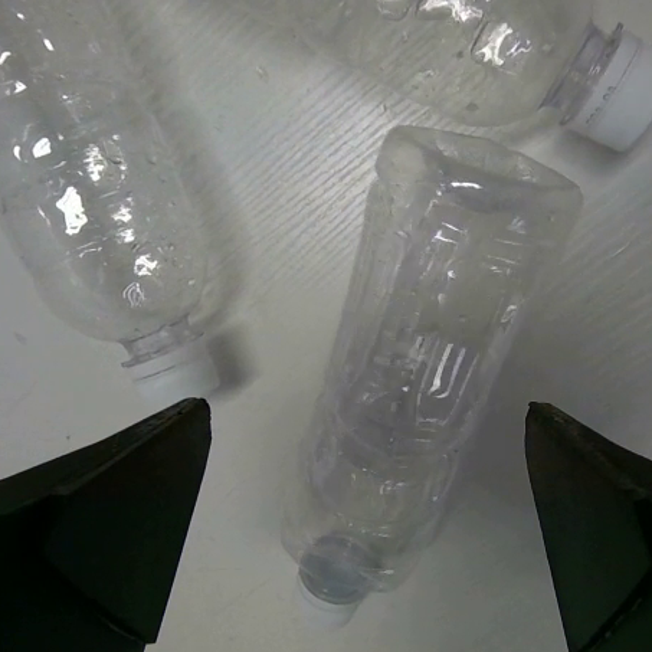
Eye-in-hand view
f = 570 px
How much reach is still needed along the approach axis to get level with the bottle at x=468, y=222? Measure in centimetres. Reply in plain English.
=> Measured along the approach axis, the fingertips are short of the bottle at x=468, y=222 by 9.7 centimetres.
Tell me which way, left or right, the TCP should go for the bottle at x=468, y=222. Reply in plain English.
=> To bring the tool in line with the bottle at x=468, y=222, nudge it right.
